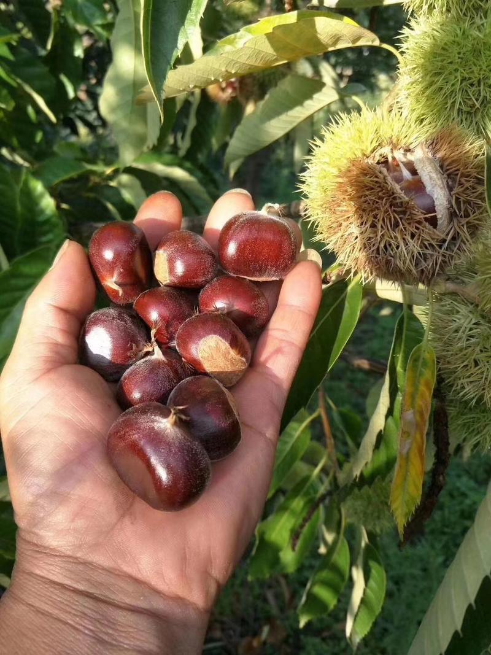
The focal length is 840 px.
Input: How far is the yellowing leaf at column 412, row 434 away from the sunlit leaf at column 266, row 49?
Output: Approx. 20.4 centimetres.
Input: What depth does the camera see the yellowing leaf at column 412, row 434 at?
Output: Approx. 37.9 centimetres.
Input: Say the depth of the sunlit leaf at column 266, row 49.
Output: Approx. 42.5 centimetres.
